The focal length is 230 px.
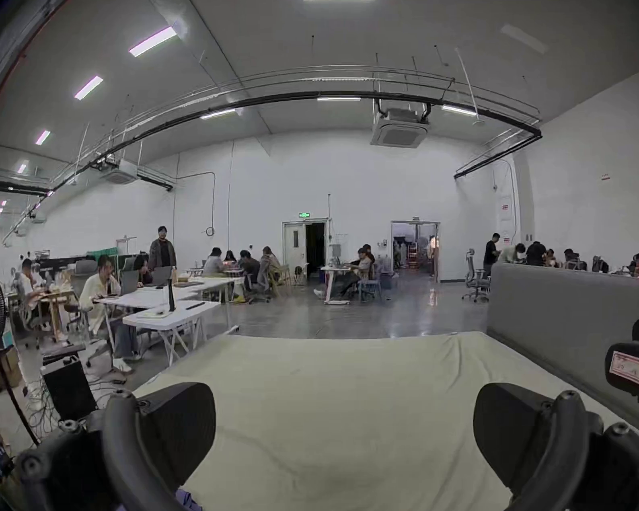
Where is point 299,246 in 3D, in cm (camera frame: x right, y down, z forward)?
(-65.1, -28.9, 739.0)

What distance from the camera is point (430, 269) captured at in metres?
7.417

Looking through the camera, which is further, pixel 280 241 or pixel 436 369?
pixel 280 241

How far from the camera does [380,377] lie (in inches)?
37.00

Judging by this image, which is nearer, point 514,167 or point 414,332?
point 414,332

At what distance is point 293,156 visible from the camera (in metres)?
7.391

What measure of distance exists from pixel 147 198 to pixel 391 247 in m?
9.825

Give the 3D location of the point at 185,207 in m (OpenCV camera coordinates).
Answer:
(-5.072, -1.863, 7.719)

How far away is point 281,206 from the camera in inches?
292.46

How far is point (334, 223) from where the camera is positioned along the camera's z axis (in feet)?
23.803

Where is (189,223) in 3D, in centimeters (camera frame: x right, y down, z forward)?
(-487.6, -125.4, 771.2)

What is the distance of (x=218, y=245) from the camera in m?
7.605

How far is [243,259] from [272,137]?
16.165 ft

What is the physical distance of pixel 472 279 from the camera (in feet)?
14.144

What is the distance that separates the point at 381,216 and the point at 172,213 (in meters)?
7.744

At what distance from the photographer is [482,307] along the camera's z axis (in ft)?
12.142

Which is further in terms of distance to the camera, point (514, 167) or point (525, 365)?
point (514, 167)

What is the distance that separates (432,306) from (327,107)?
19.953ft

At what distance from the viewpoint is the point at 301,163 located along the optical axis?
24.178 ft

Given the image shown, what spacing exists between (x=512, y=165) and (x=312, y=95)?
273.17 inches

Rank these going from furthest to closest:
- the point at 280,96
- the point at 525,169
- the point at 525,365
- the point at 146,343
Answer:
1. the point at 525,169
2. the point at 280,96
3. the point at 146,343
4. the point at 525,365

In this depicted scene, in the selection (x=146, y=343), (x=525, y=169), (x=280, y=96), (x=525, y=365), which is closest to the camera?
(x=525, y=365)

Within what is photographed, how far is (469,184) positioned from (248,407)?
879.5 centimetres
